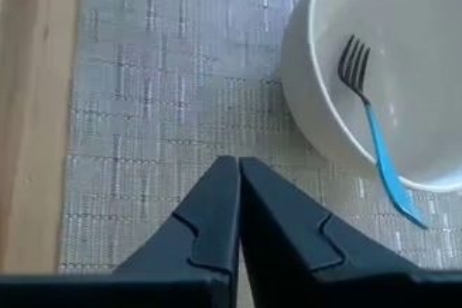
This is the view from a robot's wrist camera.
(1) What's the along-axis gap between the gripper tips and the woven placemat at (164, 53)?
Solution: 7.0 inches more.
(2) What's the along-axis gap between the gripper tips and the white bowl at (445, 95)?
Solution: 7.5 inches more.
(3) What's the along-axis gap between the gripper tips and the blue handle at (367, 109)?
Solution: 6.3 inches more.
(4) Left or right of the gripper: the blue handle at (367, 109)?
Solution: It's right for the blue handle at (367, 109).
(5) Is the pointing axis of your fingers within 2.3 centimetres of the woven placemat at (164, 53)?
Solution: No
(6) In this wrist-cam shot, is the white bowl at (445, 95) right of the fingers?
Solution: Yes
